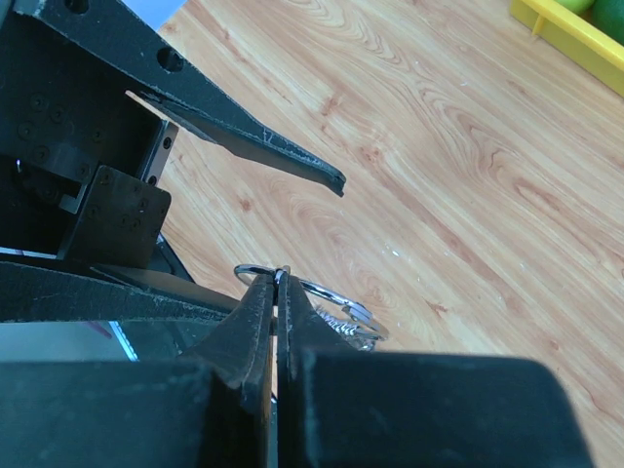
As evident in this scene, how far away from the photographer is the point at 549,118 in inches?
18.92

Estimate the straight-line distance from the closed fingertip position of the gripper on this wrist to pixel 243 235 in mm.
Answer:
394

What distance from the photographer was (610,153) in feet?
1.503

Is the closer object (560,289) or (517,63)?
(560,289)

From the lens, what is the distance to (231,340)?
0.277ft

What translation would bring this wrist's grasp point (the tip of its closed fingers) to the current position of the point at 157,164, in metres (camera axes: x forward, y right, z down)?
(0.044, -0.054, -0.050)

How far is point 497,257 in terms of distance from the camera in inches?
18.13

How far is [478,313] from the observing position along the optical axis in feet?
1.485

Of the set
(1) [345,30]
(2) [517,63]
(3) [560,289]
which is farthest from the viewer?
(1) [345,30]

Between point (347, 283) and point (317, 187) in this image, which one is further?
point (317, 187)

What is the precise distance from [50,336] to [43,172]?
0.534 meters

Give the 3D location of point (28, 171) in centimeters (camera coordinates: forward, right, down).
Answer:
(14.1, -10.2, -2.3)

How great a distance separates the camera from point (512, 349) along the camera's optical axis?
1.437 ft

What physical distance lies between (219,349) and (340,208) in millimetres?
440

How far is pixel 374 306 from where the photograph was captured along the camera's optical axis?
1.570 ft

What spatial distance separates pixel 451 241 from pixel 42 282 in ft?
1.388

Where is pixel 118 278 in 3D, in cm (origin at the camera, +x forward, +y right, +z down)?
(14.6, -7.0, 1.6)

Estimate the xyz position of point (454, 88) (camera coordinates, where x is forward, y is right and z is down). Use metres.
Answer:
(0.513, 0.169, -0.174)

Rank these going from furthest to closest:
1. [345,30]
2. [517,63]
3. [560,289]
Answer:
[345,30], [517,63], [560,289]

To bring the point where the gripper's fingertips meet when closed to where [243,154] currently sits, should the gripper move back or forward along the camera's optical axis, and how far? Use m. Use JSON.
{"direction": "forward", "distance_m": 0.023}

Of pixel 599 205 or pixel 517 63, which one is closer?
pixel 599 205

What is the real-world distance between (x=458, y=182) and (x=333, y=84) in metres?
0.206

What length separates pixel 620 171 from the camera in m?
0.453

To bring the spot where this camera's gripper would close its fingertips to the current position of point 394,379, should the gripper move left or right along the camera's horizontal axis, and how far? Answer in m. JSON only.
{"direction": "right", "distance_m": 0.026}

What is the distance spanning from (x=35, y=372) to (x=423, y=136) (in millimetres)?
517

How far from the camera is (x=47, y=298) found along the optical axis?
5.01 inches

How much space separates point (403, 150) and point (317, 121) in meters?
0.118
